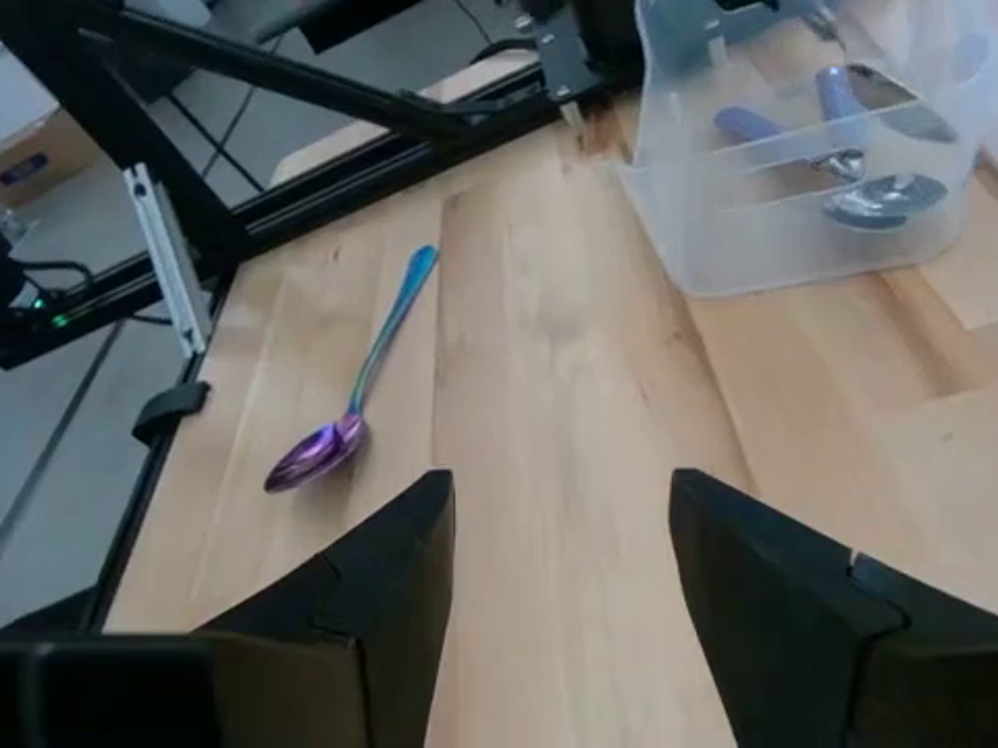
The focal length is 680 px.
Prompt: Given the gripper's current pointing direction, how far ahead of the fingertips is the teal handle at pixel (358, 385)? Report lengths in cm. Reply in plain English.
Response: Along the tool axis, the teal handle at pixel (358, 385) sits beyond the tool tip by 26.8 cm.

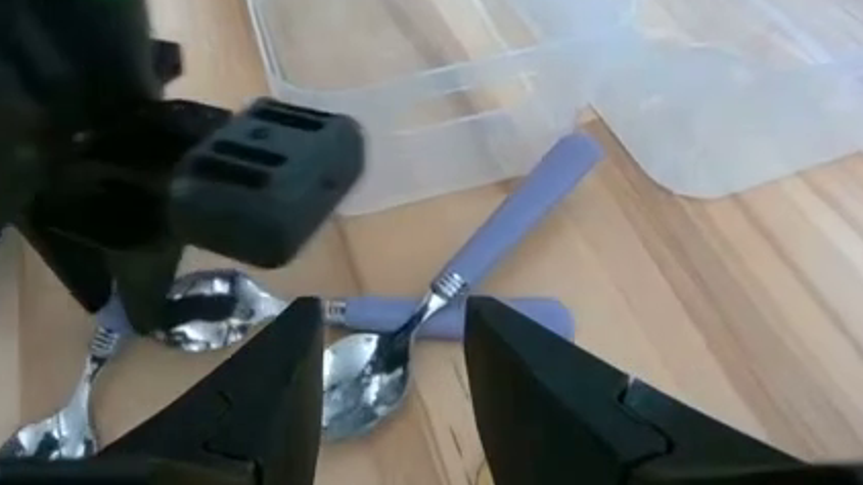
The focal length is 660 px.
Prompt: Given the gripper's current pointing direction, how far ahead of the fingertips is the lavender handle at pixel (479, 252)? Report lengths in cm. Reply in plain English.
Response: Along the tool axis, the lavender handle at pixel (479, 252) sits beyond the tool tip by 14.9 cm.

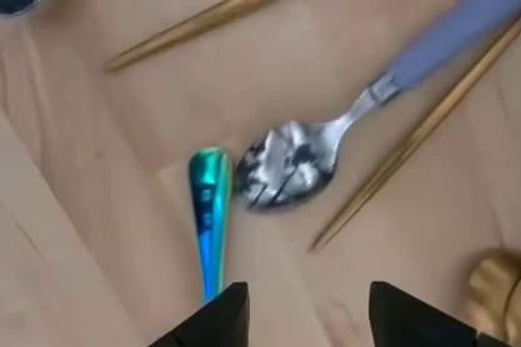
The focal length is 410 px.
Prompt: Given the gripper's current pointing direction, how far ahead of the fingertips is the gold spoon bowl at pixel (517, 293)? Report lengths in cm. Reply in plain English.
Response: Along the tool axis, the gold spoon bowl at pixel (517, 293) sits beyond the tool tip by 6.1 cm.

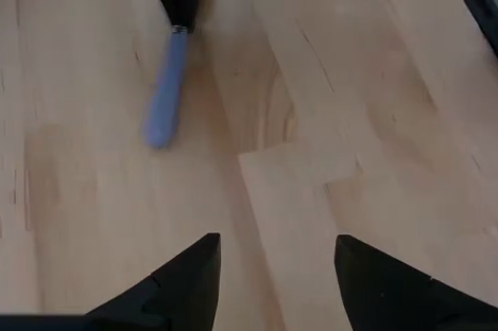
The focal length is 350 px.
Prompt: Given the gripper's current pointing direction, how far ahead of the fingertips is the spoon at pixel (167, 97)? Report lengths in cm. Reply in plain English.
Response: Along the tool axis, the spoon at pixel (167, 97) sits beyond the tool tip by 13.9 cm.

